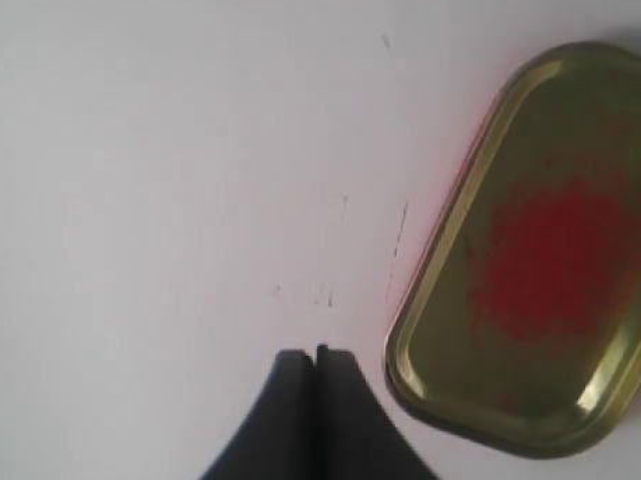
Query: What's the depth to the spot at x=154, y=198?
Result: 10 inches, roughly.
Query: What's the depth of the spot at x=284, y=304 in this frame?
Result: Roughly 10 inches.
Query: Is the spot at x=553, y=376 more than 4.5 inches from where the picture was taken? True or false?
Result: true
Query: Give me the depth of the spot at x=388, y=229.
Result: The depth is 10 inches.
